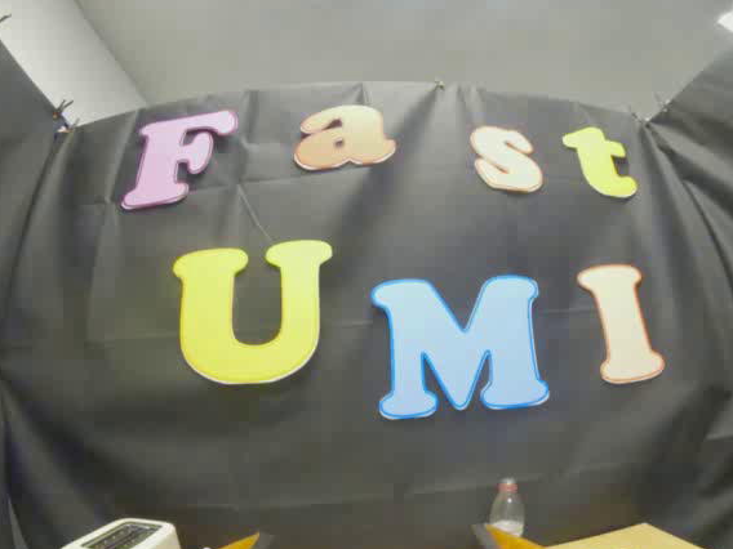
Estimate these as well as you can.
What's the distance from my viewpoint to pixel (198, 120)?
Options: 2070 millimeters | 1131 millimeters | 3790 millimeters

1131 millimeters

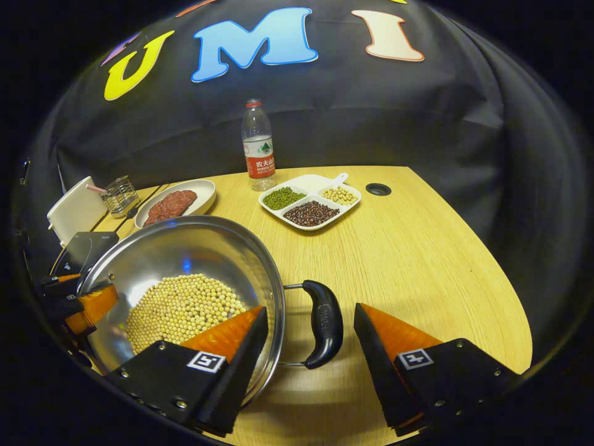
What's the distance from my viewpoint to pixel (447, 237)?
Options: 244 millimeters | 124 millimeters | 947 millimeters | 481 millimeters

244 millimeters

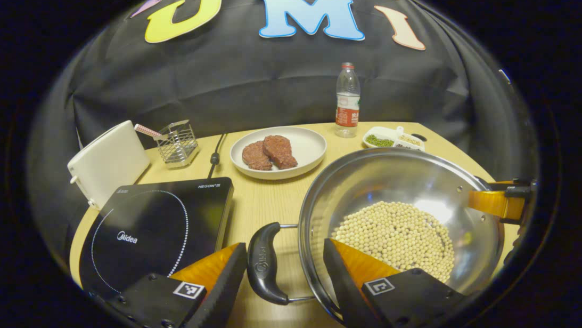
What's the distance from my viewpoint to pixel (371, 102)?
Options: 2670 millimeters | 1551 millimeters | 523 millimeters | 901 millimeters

523 millimeters

